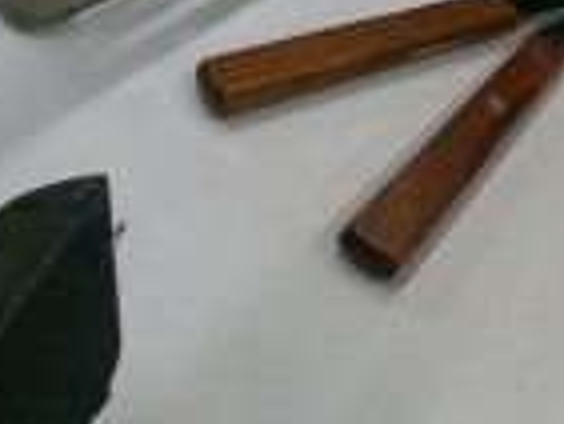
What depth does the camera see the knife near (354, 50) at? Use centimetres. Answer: 23.2 centimetres.
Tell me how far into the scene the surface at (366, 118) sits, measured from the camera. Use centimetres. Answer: 23.3 centimetres.
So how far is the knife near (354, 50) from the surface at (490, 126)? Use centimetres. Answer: 4.2 centimetres.
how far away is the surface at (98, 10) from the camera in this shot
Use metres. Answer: 0.239 metres.
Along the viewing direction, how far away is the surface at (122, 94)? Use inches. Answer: 8.8 inches.
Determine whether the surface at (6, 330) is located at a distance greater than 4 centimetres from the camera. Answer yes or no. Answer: Yes.
